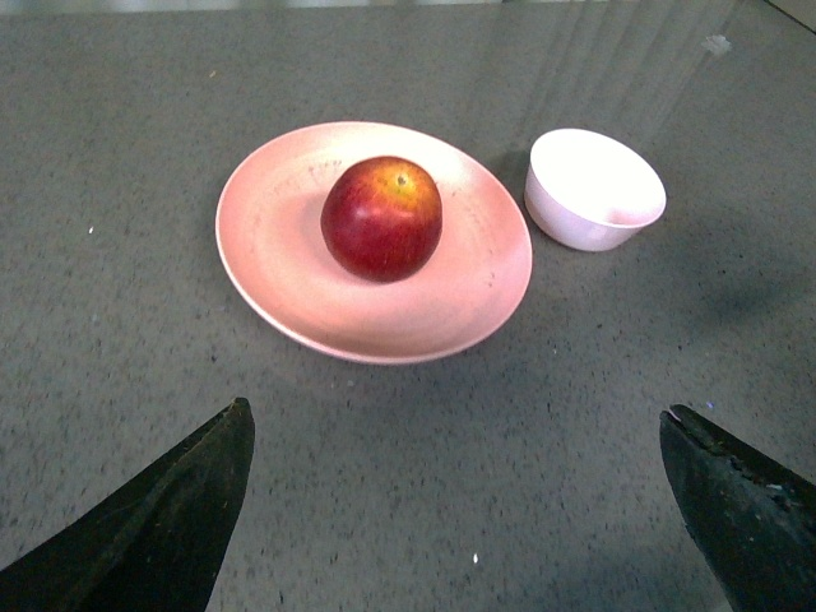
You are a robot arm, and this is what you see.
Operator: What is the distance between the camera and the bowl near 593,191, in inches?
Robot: 18.3 inches, roughly.
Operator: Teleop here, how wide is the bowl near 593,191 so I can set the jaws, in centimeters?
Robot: Approximately 11.3 centimeters.
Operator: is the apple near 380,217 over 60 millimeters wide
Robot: Yes
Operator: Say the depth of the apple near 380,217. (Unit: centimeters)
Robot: I'd say 30.5 centimeters.
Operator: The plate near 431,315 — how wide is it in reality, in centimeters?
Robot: 21.8 centimeters wide.
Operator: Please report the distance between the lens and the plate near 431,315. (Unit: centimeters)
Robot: It's roughly 35.2 centimeters from the lens.
